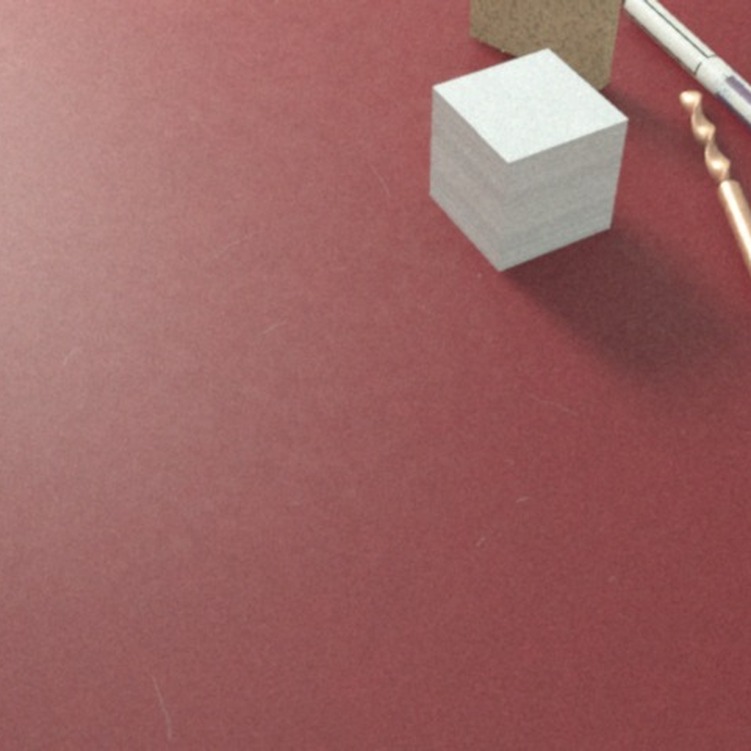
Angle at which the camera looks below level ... 48 deg
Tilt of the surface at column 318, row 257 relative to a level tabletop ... 0 deg
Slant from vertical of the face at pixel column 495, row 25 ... 0 deg
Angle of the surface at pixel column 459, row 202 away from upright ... 0 deg
